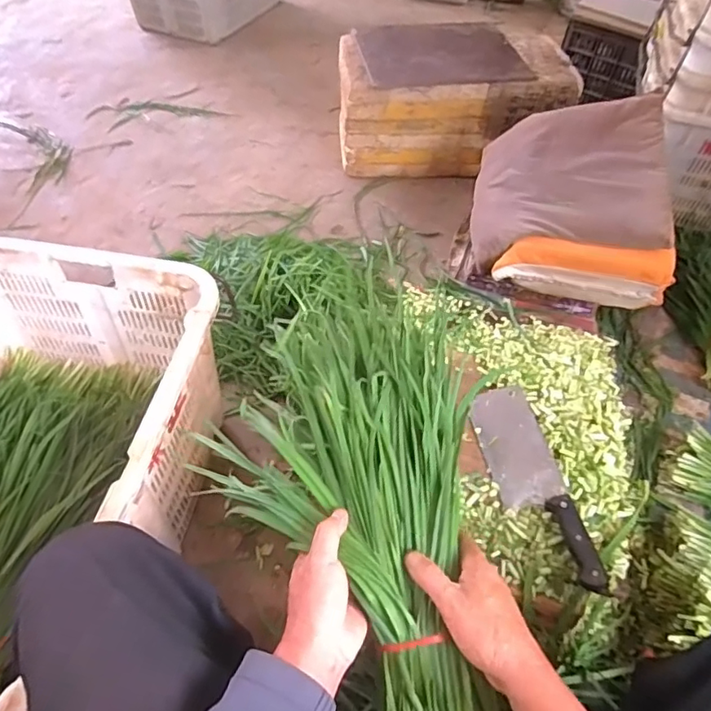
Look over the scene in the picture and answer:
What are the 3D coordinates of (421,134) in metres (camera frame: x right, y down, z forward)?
(0.188, -0.625, 1.509)

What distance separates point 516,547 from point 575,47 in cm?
171.3

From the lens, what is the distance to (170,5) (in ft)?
7.00

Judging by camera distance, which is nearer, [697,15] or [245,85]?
[697,15]

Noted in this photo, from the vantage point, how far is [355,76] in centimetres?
141.7

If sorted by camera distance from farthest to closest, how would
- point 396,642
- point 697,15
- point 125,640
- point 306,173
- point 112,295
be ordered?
point 306,173, point 697,15, point 112,295, point 396,642, point 125,640

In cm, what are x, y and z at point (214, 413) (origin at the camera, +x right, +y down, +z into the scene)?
(-26.4, 11.0, 100.1)

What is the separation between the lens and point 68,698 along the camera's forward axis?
401mm

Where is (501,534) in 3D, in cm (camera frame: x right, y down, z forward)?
(18.2, 22.4, 66.7)

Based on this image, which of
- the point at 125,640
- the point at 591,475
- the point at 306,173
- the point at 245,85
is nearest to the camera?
the point at 125,640

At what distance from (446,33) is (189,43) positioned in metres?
1.23

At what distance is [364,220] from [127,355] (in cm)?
78.4

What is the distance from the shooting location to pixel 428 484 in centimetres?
52.7

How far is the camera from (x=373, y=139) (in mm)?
1511

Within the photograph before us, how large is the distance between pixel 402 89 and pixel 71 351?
1.06m

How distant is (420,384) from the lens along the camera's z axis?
1.855 ft

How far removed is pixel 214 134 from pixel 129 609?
1643 millimetres

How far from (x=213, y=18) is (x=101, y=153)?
0.83 metres

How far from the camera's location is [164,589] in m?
0.46

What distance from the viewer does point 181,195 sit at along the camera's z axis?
5.088ft

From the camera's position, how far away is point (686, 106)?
3.786ft

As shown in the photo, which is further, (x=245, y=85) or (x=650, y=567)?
(x=245, y=85)

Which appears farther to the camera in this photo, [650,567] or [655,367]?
[655,367]
